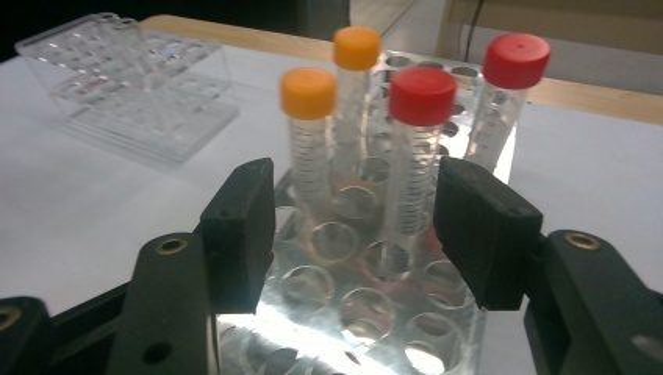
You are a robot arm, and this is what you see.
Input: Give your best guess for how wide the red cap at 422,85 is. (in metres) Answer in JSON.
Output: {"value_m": 0.018}
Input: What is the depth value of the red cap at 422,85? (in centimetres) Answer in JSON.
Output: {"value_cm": 10.3}
